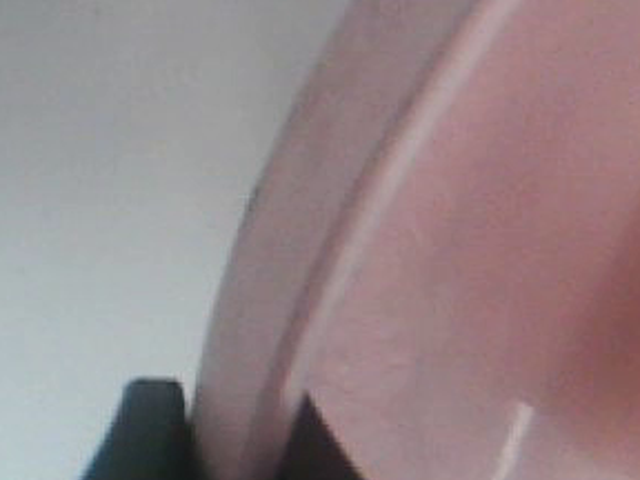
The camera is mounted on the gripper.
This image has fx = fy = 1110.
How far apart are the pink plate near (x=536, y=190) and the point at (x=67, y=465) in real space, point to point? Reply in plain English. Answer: About 0.137 m, straight-line.
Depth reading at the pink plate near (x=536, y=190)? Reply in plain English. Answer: 0.119 m, roughly.
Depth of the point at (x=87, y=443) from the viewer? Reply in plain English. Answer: The point at (x=87, y=443) sits about 0.224 m away.
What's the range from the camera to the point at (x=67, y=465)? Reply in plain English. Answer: Roughly 0.223 m.
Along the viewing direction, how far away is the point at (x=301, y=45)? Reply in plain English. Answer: The point at (x=301, y=45) sits about 0.223 m away.
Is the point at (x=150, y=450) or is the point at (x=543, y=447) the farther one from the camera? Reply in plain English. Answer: The more distant is the point at (x=543, y=447).
